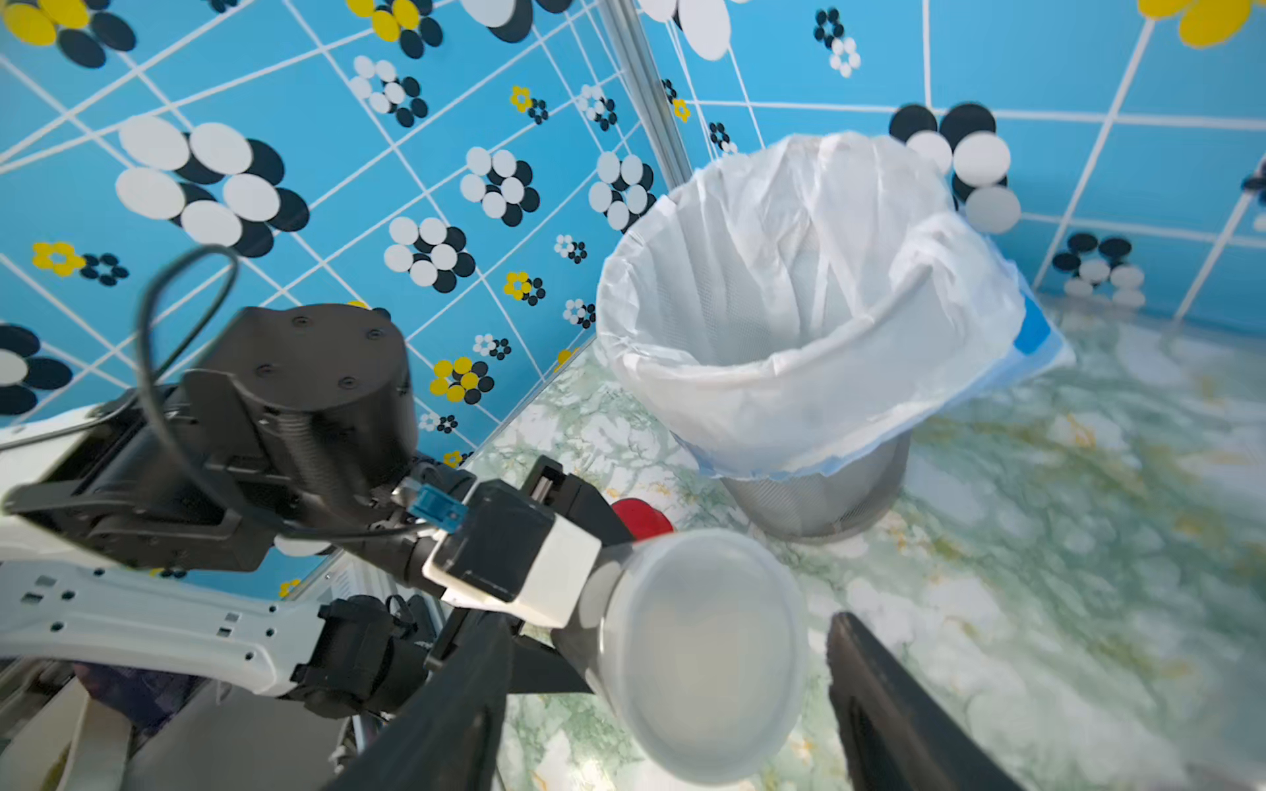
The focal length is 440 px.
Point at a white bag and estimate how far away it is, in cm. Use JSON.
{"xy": [806, 303], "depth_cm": 42.9}
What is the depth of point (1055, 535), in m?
0.367
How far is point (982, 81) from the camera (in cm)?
42.7
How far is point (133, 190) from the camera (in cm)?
44.3
